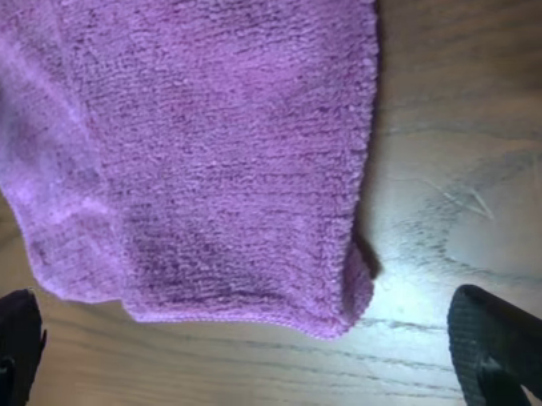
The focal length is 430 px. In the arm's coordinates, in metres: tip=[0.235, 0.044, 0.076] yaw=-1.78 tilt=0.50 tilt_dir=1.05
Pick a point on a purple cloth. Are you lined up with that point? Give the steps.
Purple cloth: pixel (156, 48)
Spot straight below the gripper: (334, 207)
Gap right in the picture ≈ -0.081 m
Gap up in the picture ≈ 0.056 m
Picture right, in the arm's axes = (cos(yaw), sin(yaw)) = (cos(-1.78), sin(-1.78)) = (-0.208, -0.978)
Picture up, in the arm's axes = (-sin(yaw), cos(yaw)) = (0.978, -0.208)
Move = gap right · picture right + gap up · picture up = -0.081 · (-0.208, -0.978) + 0.056 · (0.978, -0.208) = (0.072, 0.068) m
New position = tip + move = (0.235, 0.044) + (0.072, 0.068) = (0.307, 0.112) m
Length of the move = √(0.072² + 0.068²) = 0.099 m
Lined up (within 0.02 m)? 0.099 ≥ 0.02, so no
